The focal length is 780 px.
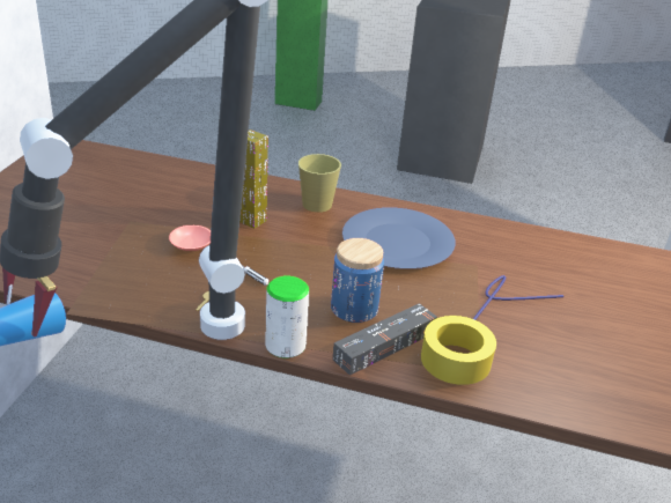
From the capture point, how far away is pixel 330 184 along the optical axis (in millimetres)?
1607

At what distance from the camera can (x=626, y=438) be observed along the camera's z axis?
1.163m

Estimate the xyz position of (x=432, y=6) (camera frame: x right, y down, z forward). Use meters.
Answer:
(0.339, -0.863, 2.771)

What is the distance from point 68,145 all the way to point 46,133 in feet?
0.103

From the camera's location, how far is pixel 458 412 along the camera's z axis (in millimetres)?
1208

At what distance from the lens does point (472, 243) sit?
1.584m

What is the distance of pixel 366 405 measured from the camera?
6.643 ft

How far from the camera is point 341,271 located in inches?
50.86

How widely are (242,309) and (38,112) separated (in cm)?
85.1

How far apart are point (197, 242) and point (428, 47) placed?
162.3cm

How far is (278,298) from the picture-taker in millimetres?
1190

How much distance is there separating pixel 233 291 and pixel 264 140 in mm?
365

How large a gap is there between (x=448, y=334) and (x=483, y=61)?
5.751 feet

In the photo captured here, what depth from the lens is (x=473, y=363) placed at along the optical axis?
1212 mm

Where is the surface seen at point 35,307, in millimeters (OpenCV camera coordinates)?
(-422, 78, 1076)

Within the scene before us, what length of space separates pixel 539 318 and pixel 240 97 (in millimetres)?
672

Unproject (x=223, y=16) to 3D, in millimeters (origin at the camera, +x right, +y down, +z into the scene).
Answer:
(-144, -302, 1000)

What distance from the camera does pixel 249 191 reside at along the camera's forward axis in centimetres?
153.5
